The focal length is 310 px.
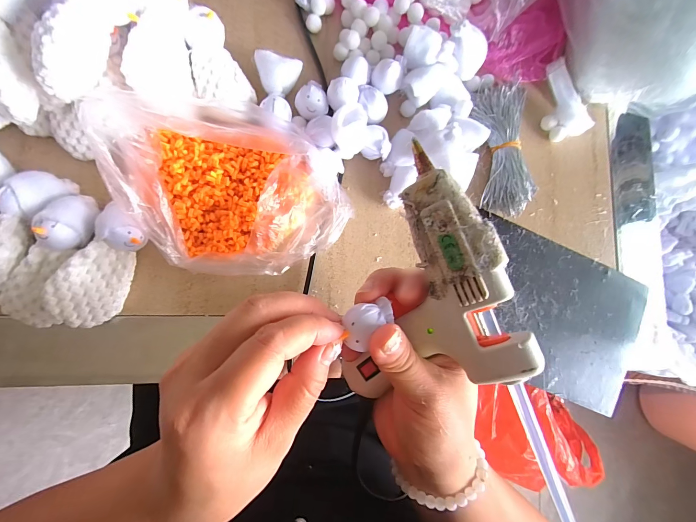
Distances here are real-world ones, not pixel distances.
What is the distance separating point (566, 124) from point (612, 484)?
52.55 inches

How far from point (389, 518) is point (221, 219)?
23.8 cm

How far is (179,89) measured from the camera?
0.732 ft

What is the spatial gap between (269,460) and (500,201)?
25.4 cm

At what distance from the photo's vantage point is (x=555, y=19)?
27.2 centimetres

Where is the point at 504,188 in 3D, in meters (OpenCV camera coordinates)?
(0.134, -0.062, 0.265)

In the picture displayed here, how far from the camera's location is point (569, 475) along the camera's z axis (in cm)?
79.8

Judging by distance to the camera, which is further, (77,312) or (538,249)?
(538,249)

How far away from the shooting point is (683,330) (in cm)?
48.7

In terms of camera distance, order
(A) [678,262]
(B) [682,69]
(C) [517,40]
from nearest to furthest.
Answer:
(B) [682,69] → (C) [517,40] → (A) [678,262]

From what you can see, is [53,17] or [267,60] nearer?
[53,17]

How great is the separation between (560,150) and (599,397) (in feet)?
0.75

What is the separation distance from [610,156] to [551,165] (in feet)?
0.22

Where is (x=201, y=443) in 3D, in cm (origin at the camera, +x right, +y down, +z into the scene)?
(-5.5, 6.9, 11.7)

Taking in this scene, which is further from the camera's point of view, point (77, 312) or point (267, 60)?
point (267, 60)

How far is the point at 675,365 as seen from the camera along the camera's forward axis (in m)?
0.44

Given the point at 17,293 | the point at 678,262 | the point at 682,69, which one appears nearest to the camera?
the point at 17,293

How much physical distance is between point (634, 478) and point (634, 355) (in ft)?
3.04

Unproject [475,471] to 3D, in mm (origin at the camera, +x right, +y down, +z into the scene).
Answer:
(76, 125, 185)

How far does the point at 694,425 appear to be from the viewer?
0.88m

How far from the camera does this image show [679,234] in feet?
1.65

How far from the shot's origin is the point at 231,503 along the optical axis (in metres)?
0.14

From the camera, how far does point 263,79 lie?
0.25 meters
